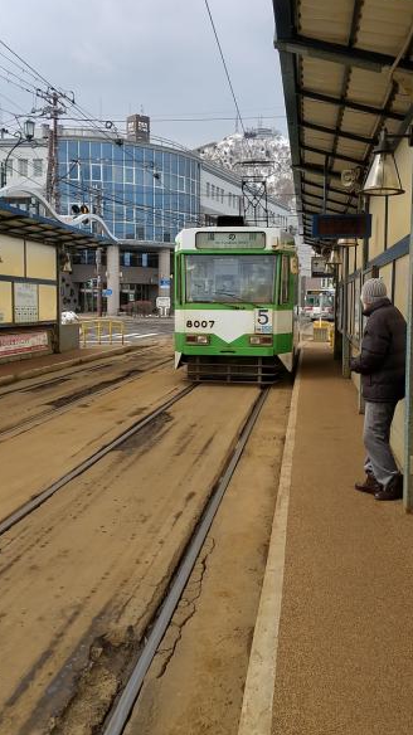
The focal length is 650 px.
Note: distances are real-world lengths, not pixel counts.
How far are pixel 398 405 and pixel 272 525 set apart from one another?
2.24m

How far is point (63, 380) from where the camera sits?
50.3 ft

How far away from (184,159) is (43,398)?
59354 millimetres

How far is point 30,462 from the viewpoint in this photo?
7.52m

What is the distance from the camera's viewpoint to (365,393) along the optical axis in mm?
5615

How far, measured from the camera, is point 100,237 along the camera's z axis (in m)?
20.4

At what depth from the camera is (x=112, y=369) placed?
1801 centimetres

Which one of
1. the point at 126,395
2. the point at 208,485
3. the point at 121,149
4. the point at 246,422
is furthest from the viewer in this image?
the point at 121,149

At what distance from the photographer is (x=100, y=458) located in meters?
7.68

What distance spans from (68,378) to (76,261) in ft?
171

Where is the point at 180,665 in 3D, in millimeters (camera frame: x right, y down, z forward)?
(-137, 1584, 3496)

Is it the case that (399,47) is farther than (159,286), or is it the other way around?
(159,286)

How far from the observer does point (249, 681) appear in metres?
3.09

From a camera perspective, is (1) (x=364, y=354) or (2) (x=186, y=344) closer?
(1) (x=364, y=354)

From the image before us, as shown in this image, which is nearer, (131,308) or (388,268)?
(388,268)

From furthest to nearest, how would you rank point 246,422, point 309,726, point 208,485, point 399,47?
point 246,422, point 208,485, point 399,47, point 309,726

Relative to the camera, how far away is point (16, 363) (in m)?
18.0

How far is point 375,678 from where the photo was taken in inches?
119

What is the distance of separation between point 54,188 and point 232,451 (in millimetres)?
26209

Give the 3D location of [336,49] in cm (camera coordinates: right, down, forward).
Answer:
(108, -264, 535)

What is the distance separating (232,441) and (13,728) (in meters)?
5.85

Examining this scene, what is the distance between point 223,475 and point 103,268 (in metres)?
60.5

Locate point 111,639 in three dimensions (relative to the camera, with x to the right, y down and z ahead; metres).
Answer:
(-0.54, 1.55, 3.74)
